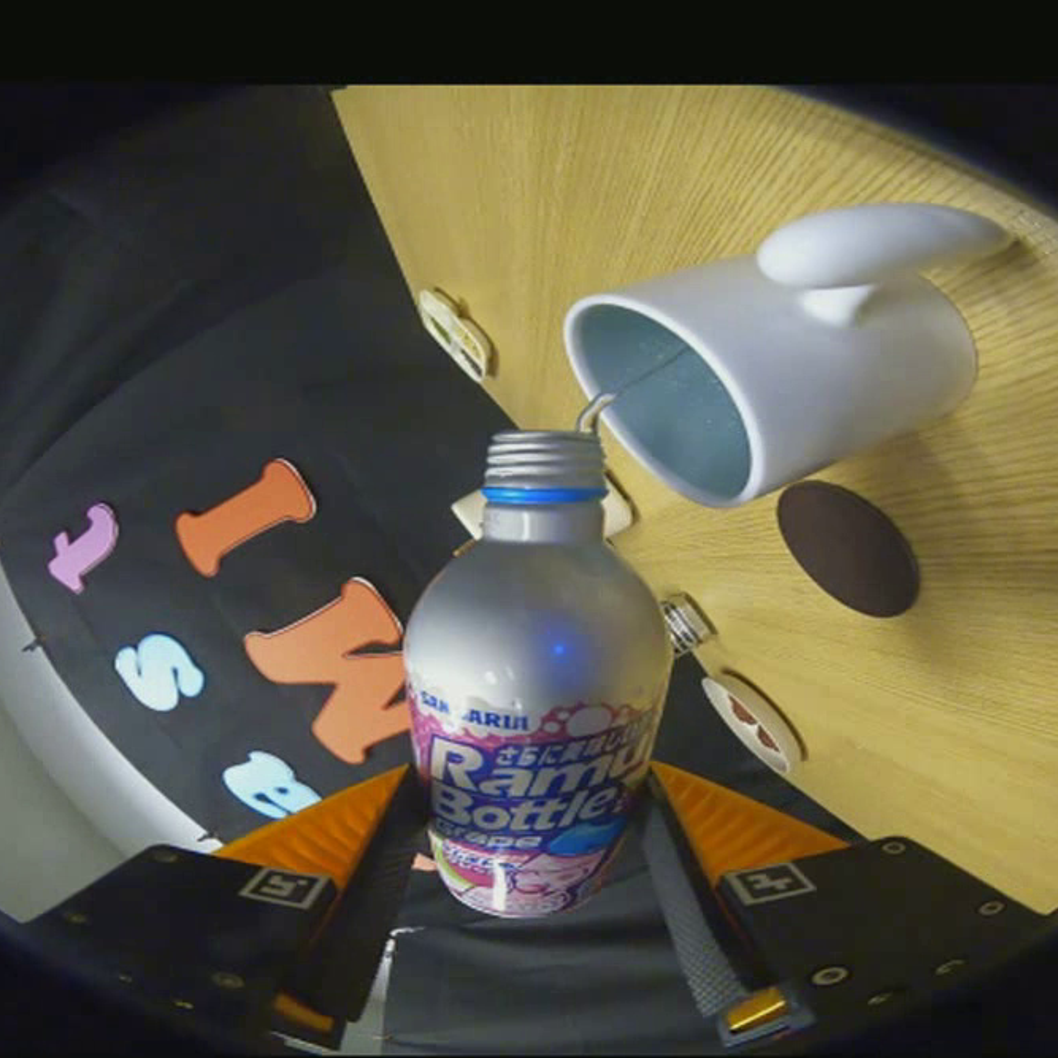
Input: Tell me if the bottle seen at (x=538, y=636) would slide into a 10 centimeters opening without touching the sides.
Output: yes
